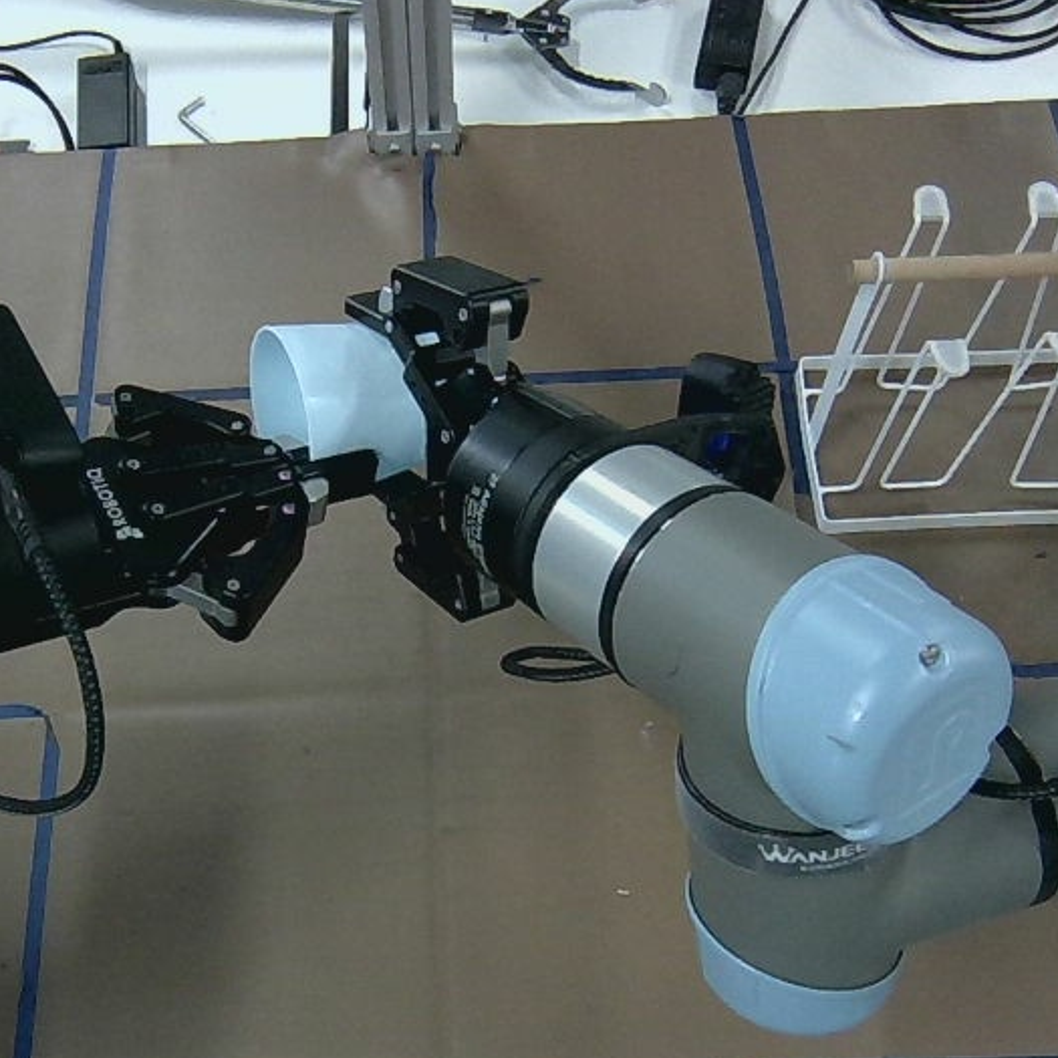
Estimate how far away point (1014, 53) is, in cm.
119.7
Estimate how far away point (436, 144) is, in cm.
105.4
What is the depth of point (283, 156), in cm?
108.4
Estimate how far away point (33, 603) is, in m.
0.516
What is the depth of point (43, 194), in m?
1.084
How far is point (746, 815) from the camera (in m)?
0.450
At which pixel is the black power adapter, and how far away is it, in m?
(111, 117), 1.189 m
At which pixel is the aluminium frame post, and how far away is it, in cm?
(412, 113), 103.7 cm
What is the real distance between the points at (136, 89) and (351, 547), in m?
0.546
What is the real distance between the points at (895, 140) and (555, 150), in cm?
25.3
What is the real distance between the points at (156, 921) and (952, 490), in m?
0.580
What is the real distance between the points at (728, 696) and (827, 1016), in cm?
15.4
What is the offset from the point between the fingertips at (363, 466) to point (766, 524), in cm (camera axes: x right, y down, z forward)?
13.1, 4.7, -16.2
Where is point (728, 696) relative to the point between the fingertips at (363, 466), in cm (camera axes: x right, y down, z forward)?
11.5, 10.1, -18.0
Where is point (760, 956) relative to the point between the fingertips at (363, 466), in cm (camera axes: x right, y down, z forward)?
14.2, 19.1, -11.1
